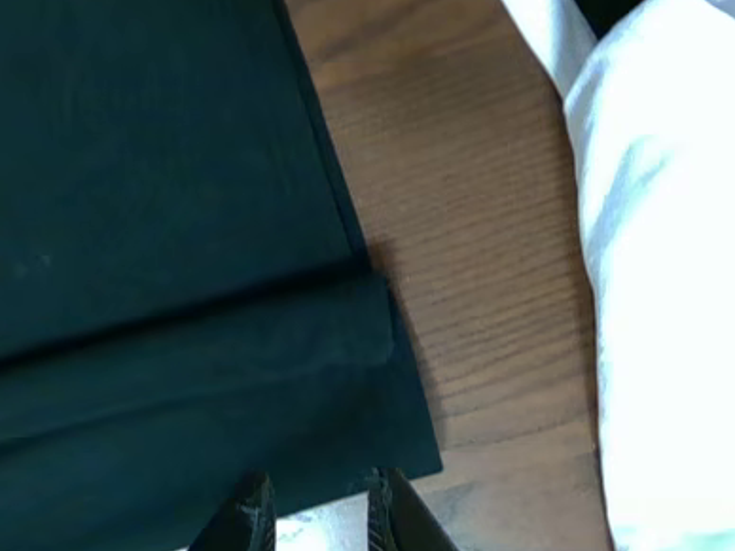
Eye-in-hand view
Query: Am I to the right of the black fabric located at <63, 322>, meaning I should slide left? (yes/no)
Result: yes
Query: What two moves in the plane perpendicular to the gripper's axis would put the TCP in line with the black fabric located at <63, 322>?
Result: left by 112mm, down by 52mm
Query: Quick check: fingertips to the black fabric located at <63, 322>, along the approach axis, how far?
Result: approximately 163mm
